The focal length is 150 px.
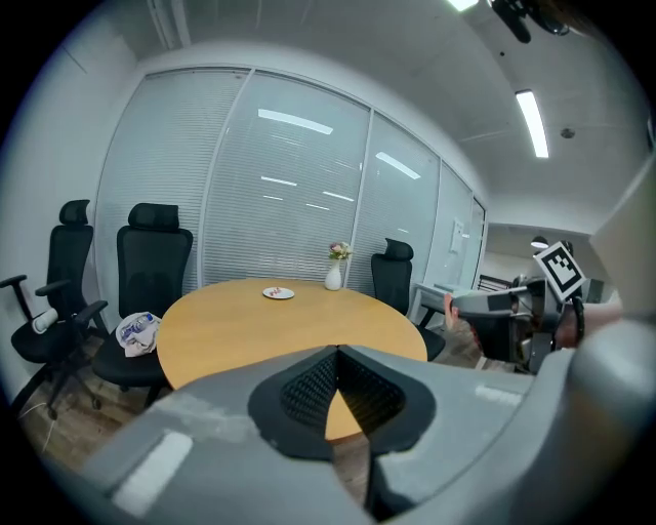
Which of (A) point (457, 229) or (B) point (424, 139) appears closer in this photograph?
(B) point (424, 139)

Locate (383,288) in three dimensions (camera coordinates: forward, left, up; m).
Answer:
(1.146, -0.413, -0.188)

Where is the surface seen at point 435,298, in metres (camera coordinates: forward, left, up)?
(1.683, -1.301, -0.430)

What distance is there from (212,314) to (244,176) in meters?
0.88

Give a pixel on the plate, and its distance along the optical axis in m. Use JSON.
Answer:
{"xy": [279, 293], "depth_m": 0.726}

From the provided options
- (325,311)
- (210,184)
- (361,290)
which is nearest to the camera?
(325,311)

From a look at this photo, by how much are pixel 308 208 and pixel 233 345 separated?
3.118 ft

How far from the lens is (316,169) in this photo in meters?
1.02

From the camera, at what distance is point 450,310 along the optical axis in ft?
0.59

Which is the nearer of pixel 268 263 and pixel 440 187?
pixel 268 263

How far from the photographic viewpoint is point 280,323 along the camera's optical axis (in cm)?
48.5

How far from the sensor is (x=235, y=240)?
36.37 inches

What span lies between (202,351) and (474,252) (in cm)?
356.1

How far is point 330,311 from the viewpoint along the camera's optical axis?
649 millimetres

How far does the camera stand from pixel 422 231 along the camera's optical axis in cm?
152.1

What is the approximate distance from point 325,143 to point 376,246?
3.095 feet

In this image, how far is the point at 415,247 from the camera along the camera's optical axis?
1514mm

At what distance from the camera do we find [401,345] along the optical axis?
450 millimetres
